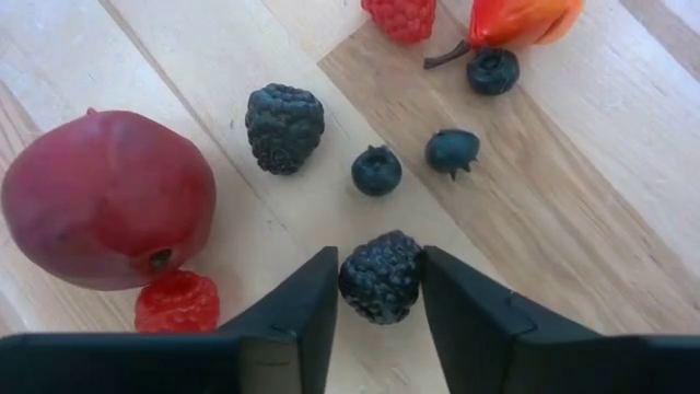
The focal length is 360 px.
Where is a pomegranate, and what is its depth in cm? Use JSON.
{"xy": [107, 213], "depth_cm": 7.7}
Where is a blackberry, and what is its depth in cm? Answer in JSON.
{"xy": [381, 277], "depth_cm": 9.6}
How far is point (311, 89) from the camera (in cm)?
11.8
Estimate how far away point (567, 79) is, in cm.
11.5
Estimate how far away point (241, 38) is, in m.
0.120
